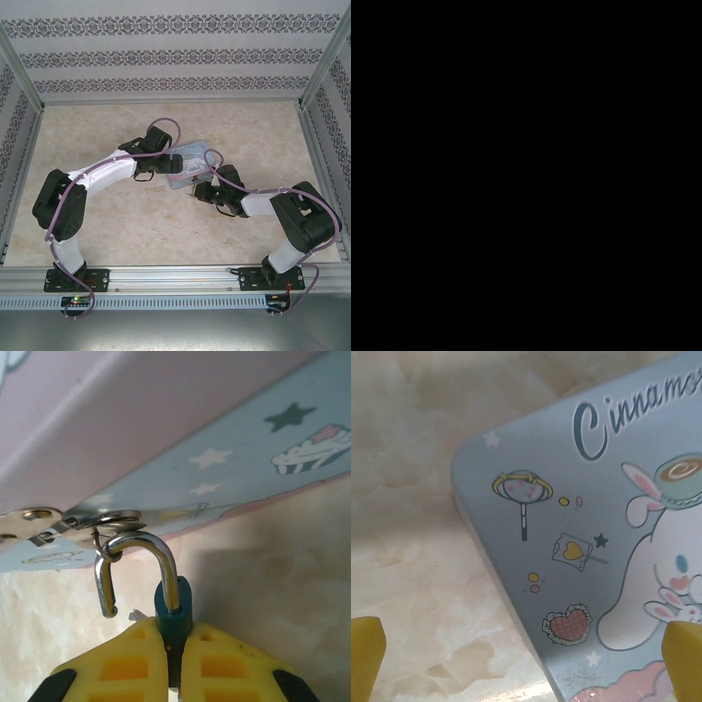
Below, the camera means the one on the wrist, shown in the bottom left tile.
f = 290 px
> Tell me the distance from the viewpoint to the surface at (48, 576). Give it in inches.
7.2 inches
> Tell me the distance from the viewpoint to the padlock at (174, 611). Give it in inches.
3.2 inches
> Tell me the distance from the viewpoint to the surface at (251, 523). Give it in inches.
3.7 inches
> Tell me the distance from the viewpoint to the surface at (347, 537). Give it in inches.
3.0 inches
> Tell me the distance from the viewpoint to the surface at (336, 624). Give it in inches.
3.0 inches
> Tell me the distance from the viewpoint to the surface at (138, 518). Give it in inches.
3.1 inches
